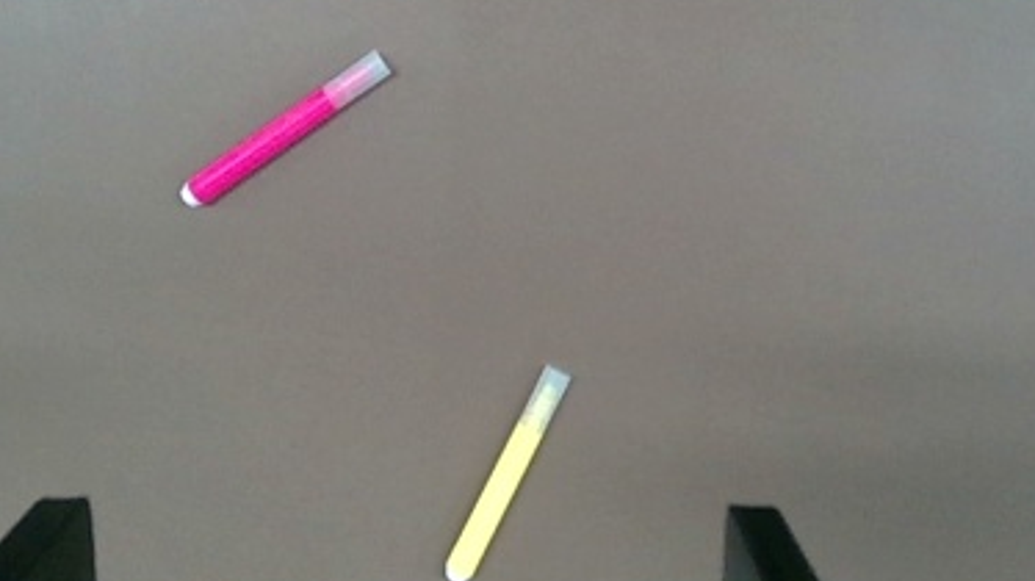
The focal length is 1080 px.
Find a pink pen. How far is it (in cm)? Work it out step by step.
Position in the image: (327, 100)
Edges: (184, 201), (386, 61)
Apparent size = √((386 - 184)² + (201 - 61)²) = 246 px
Physical size ≈ 13.6 cm
Depth = focal length · physical size / apparent size = 1080 · 13.6 / 246 = 59.7 cm
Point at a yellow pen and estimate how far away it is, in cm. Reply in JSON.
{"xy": [513, 466], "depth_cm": 59.7}
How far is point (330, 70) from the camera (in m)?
0.592
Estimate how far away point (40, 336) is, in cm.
60.0
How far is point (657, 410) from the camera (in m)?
0.598
